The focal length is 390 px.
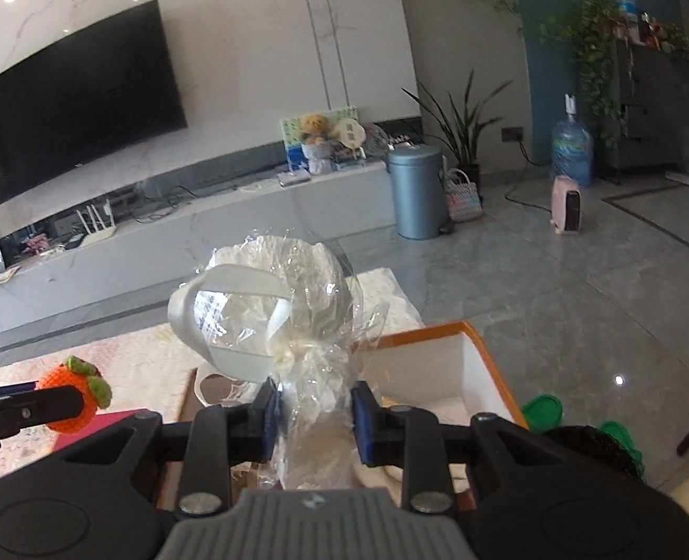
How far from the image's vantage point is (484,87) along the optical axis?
192.6 centimetres

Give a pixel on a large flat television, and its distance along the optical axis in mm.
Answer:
(77, 98), 1403 mm

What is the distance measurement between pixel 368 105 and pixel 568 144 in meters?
1.183

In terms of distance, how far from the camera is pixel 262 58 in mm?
1642

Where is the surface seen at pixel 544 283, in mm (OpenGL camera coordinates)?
(724, -6, -1293)

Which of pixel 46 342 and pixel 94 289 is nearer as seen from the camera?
pixel 46 342

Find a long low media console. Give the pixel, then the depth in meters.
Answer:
(165,241), 1.697 meters

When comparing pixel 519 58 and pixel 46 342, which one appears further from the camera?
pixel 519 58

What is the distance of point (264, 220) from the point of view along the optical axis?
1.769m

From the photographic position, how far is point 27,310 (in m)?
1.645

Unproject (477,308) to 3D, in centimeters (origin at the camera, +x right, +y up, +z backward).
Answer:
(43.9, -9.1, -124.4)

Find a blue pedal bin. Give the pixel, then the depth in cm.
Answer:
(415, 191), 163.5 cm

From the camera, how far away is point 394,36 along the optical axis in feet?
5.620

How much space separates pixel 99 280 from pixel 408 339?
1.834m

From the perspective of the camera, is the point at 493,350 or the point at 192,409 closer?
the point at 192,409

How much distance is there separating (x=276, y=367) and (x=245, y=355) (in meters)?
0.014

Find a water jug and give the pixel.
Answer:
(572,149)

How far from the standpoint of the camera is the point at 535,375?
3.084ft

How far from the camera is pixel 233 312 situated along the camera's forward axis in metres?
0.139

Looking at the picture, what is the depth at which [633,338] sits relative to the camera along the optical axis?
955mm

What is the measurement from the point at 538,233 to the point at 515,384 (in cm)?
93.1
